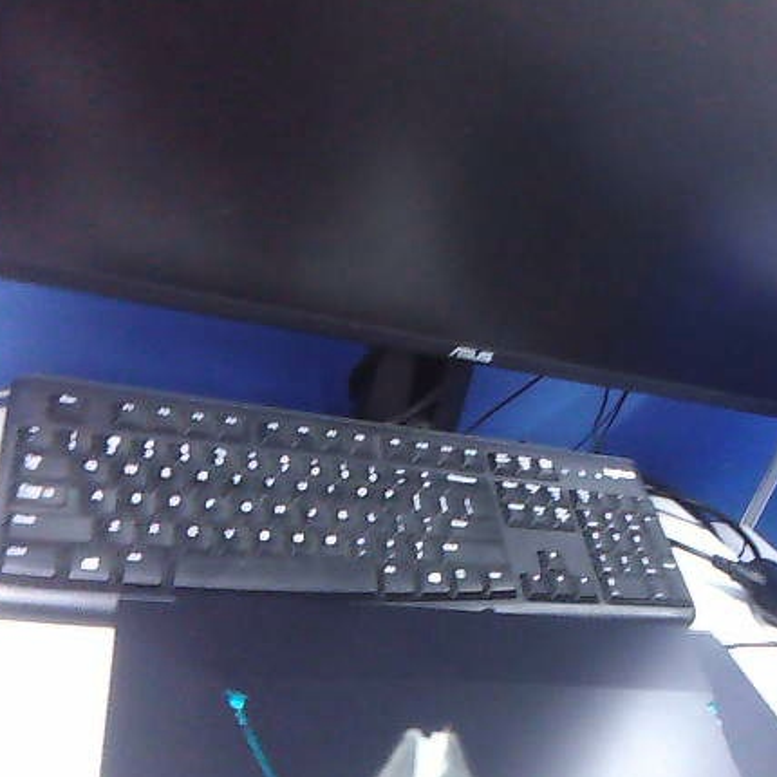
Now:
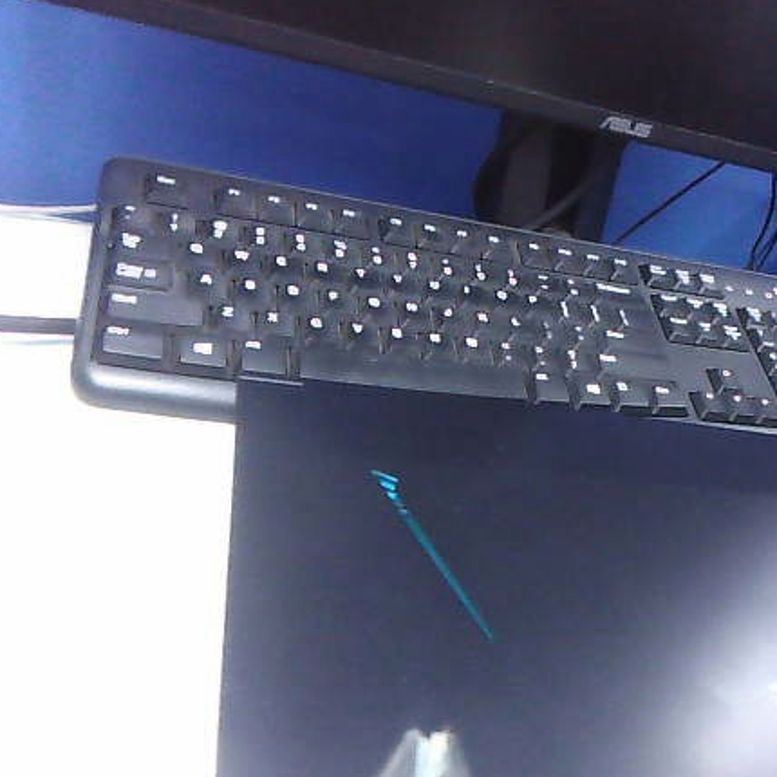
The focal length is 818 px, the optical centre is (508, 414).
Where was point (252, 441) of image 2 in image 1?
[123, 665]
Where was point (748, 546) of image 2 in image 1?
[534, 739]
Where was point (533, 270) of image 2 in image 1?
[393, 465]
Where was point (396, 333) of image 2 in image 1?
[264, 535]
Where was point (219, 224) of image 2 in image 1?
[113, 440]
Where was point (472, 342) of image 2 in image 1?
[331, 539]
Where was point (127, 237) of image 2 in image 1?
[30, 458]
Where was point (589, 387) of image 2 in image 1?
[432, 576]
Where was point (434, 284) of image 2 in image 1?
[302, 485]
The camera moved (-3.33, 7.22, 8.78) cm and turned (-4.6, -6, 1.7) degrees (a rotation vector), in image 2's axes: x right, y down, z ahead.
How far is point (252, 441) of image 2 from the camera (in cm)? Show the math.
Same point in image 1: (123, 665)
Lens distortion: small
Corrected for the turn = (123, 665) rotated by (4.6, 6, -1.7) degrees = (236, 595)
Shift in y = 595 - 441 = 154 px
Pixels from centre = 595 - 414 = 181 px
Depth = (focal length · move down - pixels from centre · move ahead) / shift = (818 · 7.22 - 181 · 8.78) / 154 = (5905.96 - 1589.18) / 154 = 4316.78 / 154 = 28.0 cm
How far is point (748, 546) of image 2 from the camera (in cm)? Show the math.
Same point in image 1: (534, 739)
Lens distortion: small
Corrected for the turn = (534, 739) rotated by (4.6, 6, -1.7) degrees = (627, 666)
Shift in x = 627 - 748 = -121 px
Pixels from centre = 627 - 508 = 119 px
Depth = (focal length · move right - pixels from centre · move ahead) / shift = (818 · (-3.33) - 119 · 8.78) / (-121) = (-2723.94 - 1044.82) / (-121) = -3768.76 / (-121) = 31.1 cm
